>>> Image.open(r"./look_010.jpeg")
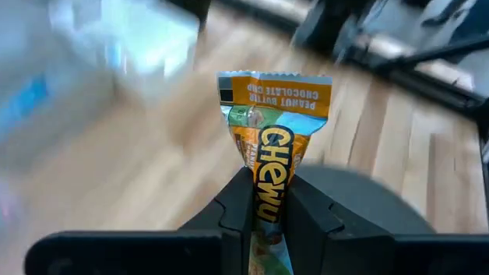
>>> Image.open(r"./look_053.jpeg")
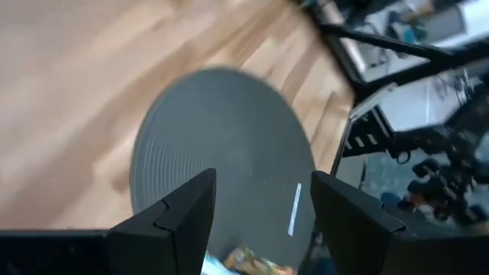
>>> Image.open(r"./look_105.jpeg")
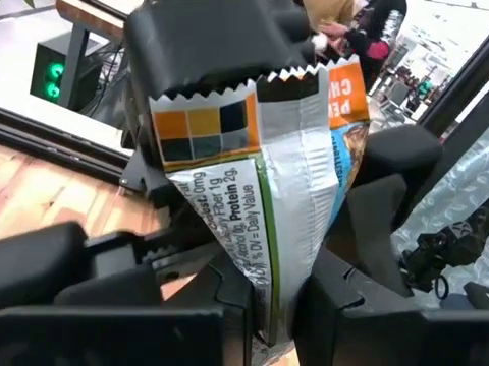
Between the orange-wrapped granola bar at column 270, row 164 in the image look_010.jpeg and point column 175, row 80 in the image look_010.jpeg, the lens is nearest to the orange-wrapped granola bar at column 270, row 164 in the image look_010.jpeg.
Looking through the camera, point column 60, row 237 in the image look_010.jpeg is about 3.4 cm away.
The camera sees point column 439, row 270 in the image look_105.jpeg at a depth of 73.1 cm.
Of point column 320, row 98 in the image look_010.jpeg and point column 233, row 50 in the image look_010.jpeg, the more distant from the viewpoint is point column 233, row 50 in the image look_010.jpeg.
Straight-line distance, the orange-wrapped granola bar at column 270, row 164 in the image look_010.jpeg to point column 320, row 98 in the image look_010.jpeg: 2.8 cm.
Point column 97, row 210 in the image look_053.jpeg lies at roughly 26.1 cm from the camera.
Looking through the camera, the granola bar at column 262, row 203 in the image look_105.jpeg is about 6.7 cm away.
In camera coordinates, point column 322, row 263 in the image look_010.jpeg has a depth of 6.1 cm.
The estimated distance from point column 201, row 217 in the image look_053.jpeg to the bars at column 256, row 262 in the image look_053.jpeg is 31.6 cm.
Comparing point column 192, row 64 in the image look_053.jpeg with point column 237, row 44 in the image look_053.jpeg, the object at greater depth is point column 237, row 44 in the image look_053.jpeg.
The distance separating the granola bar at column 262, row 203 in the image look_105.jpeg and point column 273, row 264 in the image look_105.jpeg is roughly 1.4 cm.
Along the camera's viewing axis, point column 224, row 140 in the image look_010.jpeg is 40.7 cm out.
